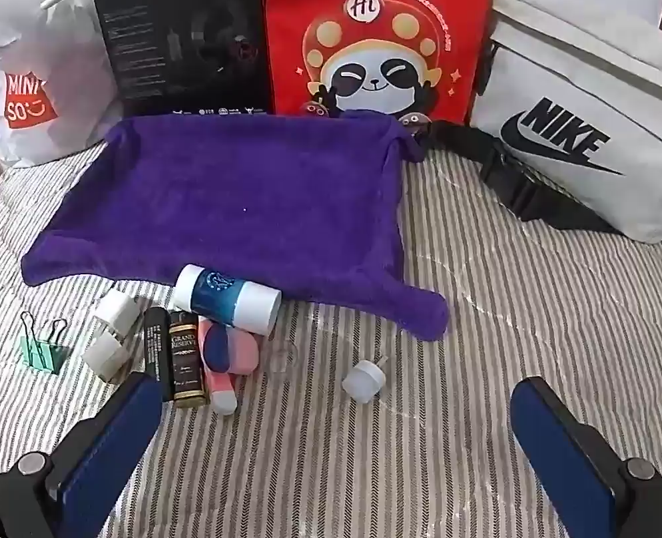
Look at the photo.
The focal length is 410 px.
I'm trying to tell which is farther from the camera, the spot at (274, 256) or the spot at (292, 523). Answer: the spot at (274, 256)
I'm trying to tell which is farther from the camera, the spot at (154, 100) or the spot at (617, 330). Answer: the spot at (154, 100)
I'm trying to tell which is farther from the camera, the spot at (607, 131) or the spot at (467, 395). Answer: the spot at (607, 131)
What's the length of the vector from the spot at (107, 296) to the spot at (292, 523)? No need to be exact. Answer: 22 cm
